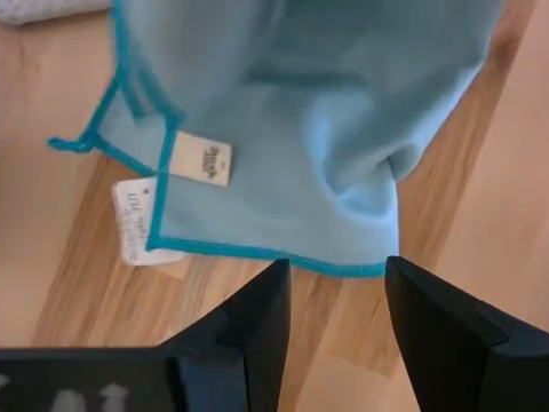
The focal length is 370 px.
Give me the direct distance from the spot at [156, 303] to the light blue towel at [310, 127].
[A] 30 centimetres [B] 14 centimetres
B

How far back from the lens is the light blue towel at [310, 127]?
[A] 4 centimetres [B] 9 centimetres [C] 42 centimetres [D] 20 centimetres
D

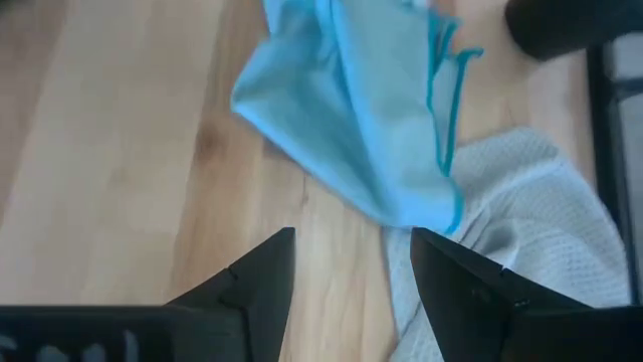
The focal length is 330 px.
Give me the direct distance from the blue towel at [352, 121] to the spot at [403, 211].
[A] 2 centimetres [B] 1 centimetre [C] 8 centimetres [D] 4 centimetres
C

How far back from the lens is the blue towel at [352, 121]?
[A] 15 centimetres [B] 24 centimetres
B

